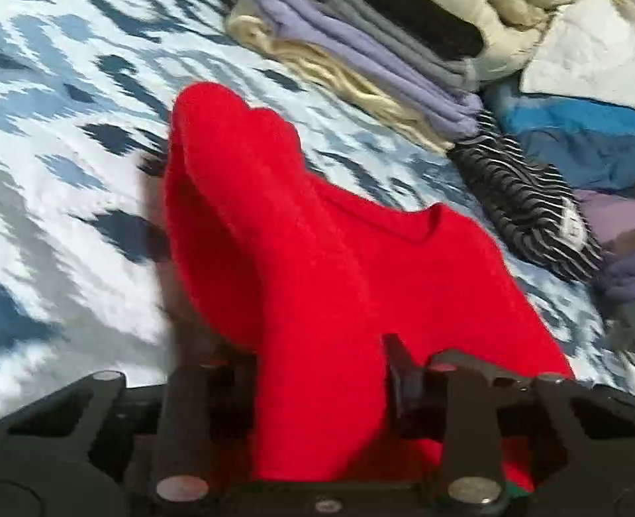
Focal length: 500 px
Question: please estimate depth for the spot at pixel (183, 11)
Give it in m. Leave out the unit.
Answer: 0.317

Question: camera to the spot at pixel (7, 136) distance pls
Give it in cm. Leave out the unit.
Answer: 14.8

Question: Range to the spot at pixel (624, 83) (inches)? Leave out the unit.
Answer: 32.6

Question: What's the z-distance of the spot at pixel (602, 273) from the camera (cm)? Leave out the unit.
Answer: 62.8

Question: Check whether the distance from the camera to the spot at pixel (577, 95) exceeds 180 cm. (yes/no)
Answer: no

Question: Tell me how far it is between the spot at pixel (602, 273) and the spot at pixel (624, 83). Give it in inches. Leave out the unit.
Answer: 19.0

